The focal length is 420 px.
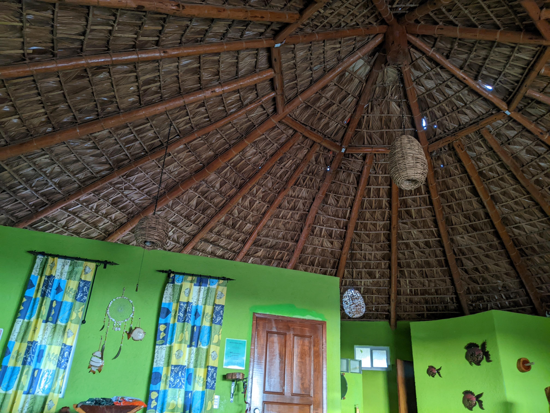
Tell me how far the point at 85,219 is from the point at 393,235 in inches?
230

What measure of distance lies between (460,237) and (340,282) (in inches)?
109

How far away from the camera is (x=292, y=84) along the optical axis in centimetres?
627

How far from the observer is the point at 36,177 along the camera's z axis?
588cm

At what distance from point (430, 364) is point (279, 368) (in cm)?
394

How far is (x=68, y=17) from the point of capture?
419cm

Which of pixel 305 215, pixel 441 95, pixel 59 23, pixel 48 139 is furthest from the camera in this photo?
pixel 305 215

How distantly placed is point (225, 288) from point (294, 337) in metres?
1.33

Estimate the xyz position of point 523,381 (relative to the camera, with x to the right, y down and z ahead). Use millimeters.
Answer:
(4378, 3084, 7426)

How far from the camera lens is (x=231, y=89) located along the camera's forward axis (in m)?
5.75

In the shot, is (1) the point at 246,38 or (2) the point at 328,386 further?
(2) the point at 328,386

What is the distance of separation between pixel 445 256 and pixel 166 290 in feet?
19.5

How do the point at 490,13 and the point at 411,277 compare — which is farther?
the point at 411,277

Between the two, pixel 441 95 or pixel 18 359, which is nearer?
pixel 18 359

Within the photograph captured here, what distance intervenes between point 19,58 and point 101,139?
1534 millimetres

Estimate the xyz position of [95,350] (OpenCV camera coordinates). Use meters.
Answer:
(-2.28, 1.83, 5.36)

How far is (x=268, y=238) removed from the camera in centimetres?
859

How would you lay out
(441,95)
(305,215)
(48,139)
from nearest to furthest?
(48,139), (441,95), (305,215)

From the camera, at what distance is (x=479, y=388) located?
7.61 meters

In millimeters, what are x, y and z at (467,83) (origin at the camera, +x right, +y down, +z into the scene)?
(2771, -1774, 6070)

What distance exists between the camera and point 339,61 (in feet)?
20.3

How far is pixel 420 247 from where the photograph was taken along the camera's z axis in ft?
29.3

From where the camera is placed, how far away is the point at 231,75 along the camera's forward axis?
575 centimetres
